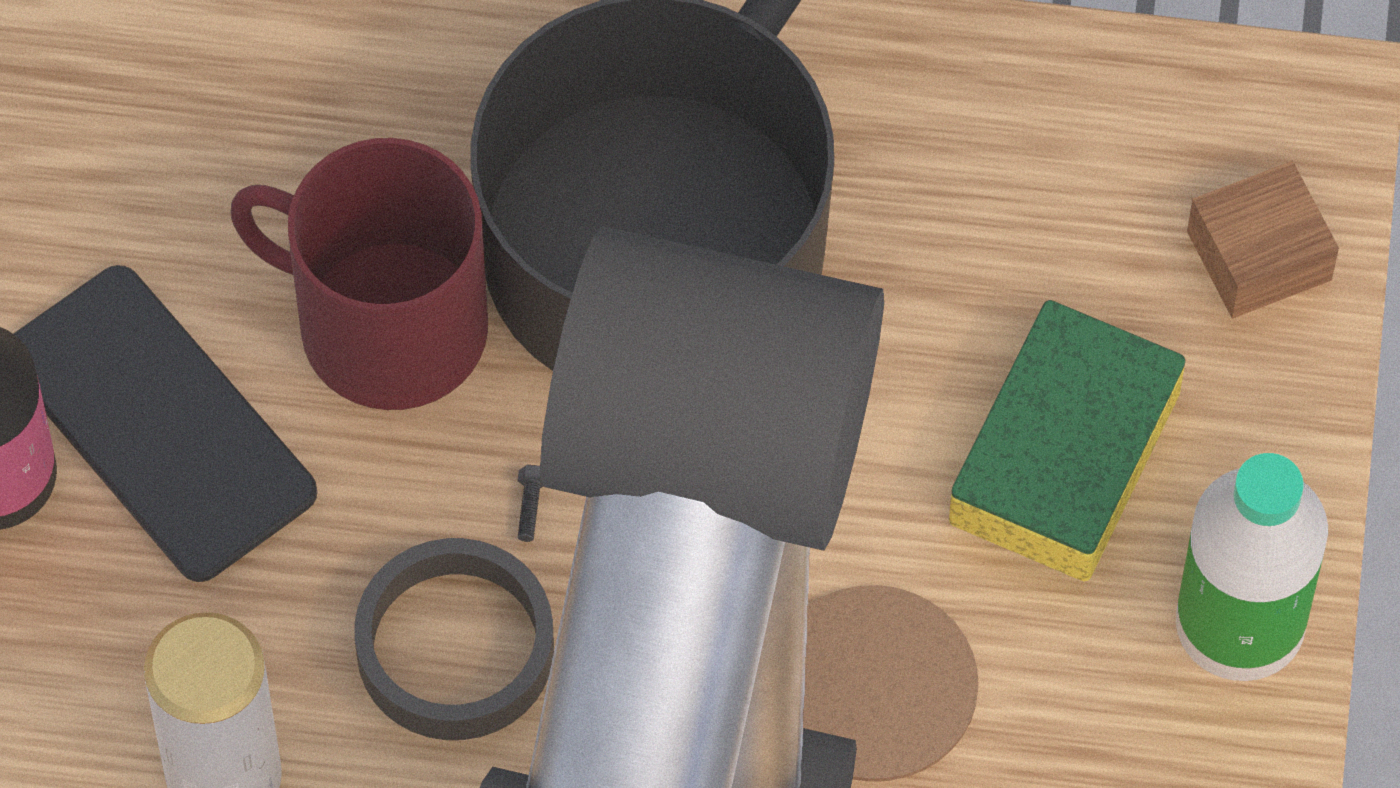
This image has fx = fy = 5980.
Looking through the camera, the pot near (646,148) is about 2.89 m away.
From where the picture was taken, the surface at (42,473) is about 2.79 m away.
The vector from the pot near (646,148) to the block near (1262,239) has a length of 0.30 m.
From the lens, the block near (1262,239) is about 2.84 m away.
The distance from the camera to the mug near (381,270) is 2.86 m.
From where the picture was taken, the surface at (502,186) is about 2.88 m away.
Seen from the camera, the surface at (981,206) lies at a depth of 2.88 m.
